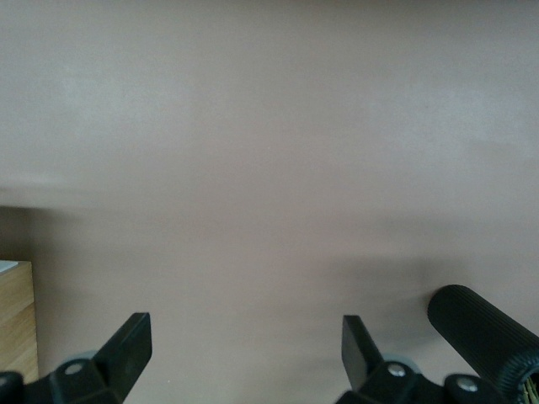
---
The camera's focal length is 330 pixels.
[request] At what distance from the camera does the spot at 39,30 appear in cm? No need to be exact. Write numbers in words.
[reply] forty-nine centimetres
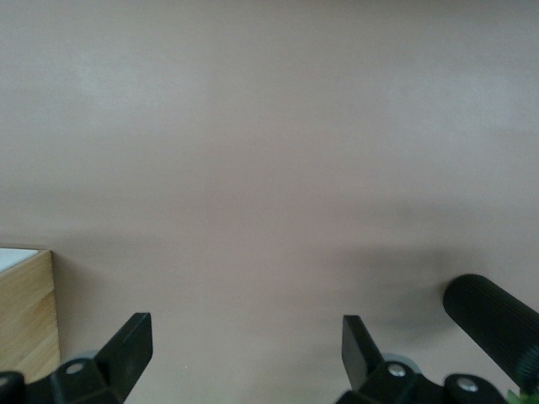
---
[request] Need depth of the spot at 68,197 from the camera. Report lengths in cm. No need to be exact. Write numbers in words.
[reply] fifty-four centimetres
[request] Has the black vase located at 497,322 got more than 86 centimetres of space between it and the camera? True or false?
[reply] false
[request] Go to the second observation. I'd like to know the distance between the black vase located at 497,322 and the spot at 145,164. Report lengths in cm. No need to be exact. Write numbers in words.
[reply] fifty-nine centimetres
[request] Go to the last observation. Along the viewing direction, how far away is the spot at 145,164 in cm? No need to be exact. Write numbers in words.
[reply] fifty-three centimetres
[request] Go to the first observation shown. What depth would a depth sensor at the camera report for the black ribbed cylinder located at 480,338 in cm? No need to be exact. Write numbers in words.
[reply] forty-six centimetres
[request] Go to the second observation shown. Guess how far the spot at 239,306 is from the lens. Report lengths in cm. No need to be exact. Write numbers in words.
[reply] fifty-nine centimetres
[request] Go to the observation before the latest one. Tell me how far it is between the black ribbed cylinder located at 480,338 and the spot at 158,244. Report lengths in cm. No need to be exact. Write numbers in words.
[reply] fifty-two centimetres
